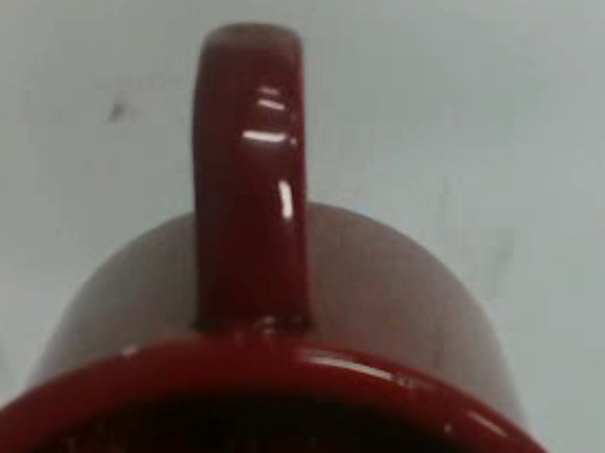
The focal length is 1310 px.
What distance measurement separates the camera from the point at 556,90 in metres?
0.381

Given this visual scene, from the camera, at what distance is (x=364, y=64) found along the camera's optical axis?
39.0cm

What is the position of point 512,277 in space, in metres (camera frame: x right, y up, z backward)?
(0.061, -0.015, -0.378)

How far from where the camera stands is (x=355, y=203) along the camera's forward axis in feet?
1.266

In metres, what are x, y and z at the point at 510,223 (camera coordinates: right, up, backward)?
(0.060, 0.001, -0.380)

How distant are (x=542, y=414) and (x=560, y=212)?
0.059 metres

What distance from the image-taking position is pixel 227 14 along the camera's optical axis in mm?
396

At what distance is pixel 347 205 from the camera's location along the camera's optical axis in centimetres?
38.6

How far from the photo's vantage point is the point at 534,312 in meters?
0.376

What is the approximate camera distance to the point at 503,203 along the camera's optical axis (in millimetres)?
380

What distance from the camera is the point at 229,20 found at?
0.395 metres

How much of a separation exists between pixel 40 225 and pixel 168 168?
0.043 m

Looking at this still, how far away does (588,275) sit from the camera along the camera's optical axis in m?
0.375

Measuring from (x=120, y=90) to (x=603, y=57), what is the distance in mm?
142

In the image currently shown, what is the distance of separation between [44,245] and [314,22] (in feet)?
0.343

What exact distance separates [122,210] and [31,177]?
0.030 m

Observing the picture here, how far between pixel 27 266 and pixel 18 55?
64 millimetres

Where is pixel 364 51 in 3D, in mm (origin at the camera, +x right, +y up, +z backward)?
(18, 51, -391)
